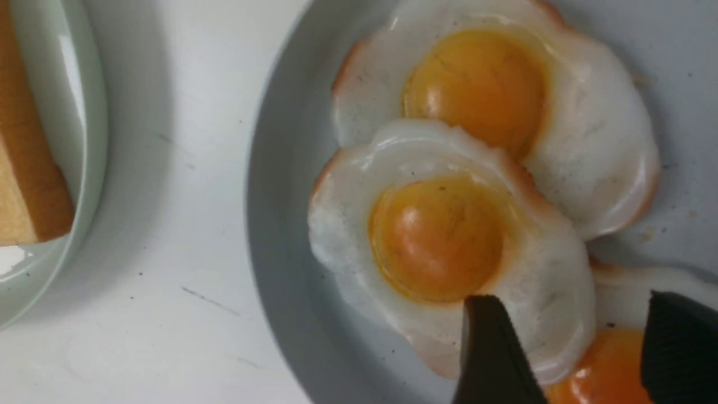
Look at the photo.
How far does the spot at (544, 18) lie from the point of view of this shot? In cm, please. 13.5 cm
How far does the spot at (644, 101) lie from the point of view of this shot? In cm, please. 14.0 cm
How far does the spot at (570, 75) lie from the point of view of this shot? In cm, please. 13.8 cm
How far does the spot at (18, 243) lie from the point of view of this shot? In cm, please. 17.2 cm
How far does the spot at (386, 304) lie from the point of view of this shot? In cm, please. 16.6 cm
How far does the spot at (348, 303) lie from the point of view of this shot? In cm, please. 16.9 cm
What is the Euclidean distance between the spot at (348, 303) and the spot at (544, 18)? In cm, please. 10.3 cm
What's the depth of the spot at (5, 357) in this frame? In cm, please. 21.4 cm
